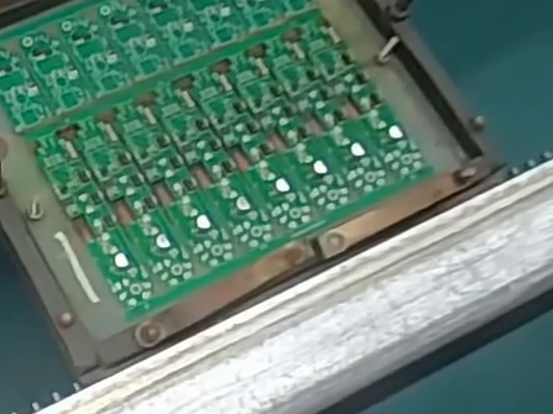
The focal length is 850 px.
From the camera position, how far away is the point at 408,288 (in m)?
0.38

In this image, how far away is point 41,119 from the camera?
1.249 ft

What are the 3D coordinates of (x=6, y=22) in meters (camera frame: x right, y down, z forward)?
(-0.125, -0.088, 0.393)

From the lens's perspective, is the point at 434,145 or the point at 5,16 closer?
the point at 5,16

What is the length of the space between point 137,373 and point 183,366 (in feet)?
0.06

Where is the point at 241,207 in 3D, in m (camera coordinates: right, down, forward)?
(-0.016, 0.000, 0.389)

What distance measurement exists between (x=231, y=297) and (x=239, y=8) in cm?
15.5

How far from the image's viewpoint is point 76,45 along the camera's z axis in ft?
1.32

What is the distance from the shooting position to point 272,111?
41.5 cm

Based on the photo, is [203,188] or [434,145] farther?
[434,145]

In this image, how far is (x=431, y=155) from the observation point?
427 mm

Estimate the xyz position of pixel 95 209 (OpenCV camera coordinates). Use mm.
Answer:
(-78, 0, 370)

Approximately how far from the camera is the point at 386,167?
41.8 cm

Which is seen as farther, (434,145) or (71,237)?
(434,145)

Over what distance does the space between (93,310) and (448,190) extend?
0.15 meters

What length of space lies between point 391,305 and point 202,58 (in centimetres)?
14.4

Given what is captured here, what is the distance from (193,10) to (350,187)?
0.373ft

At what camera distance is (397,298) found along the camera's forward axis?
38.0 centimetres

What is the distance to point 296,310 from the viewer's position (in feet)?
1.21

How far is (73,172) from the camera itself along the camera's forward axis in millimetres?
374

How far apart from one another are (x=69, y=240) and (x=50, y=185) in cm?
2.7
